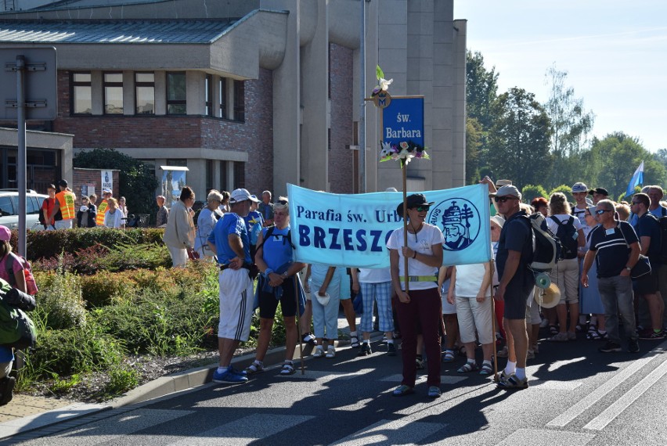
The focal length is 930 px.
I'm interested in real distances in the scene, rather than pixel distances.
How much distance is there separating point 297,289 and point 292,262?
30 cm

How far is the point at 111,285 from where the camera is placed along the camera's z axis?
13.5 meters

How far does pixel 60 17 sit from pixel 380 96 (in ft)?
102

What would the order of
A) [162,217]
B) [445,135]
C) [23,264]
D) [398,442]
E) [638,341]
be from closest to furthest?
[398,442] → [23,264] → [638,341] → [162,217] → [445,135]

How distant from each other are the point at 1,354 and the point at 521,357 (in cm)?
488

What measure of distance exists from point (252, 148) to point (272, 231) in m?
29.9

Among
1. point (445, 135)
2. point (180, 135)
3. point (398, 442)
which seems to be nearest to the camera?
point (398, 442)

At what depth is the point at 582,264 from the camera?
557 inches

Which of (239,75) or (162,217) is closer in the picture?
(162,217)

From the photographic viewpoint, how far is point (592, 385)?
9.42m

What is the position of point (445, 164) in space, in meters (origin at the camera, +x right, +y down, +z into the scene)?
(6.80, -3.53, 56.34)

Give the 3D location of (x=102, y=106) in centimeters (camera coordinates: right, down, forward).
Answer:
(-906, -460, 3659)

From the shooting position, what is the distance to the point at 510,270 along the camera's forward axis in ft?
30.2

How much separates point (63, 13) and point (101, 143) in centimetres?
1003

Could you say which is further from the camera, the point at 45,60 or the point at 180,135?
the point at 180,135

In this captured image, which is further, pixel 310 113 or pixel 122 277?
pixel 310 113

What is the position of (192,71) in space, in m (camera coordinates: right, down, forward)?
(-5.52, -5.95, 36.56)

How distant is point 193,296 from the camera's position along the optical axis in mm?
12781

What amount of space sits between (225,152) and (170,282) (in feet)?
80.1

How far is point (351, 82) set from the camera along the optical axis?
158 feet

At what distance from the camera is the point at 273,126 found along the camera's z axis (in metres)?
41.3

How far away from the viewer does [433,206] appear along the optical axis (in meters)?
10.5

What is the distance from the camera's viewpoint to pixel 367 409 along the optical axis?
27.6 feet
